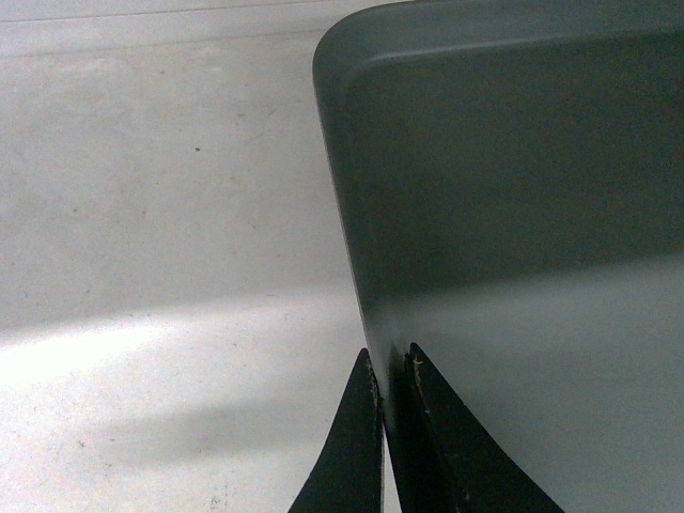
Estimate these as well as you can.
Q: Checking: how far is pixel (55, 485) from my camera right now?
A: 15.9 centimeters, roughly.
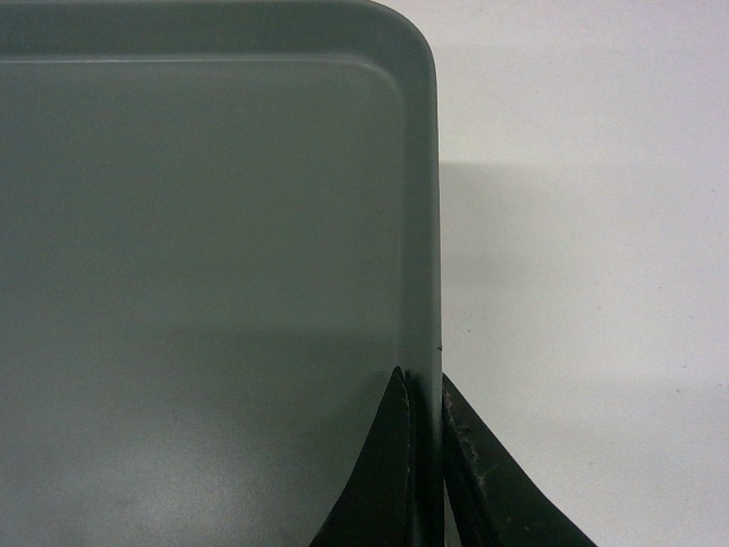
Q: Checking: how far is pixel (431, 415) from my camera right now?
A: 9.0 centimeters, roughly.
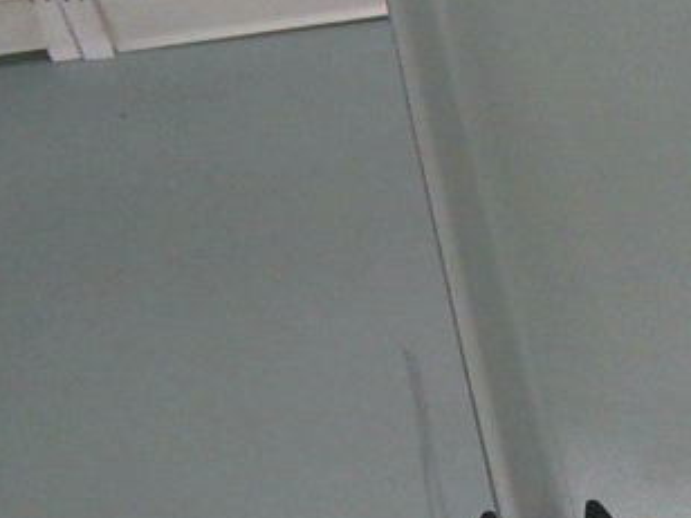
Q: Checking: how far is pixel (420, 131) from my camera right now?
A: 12.3 centimeters, roughly.
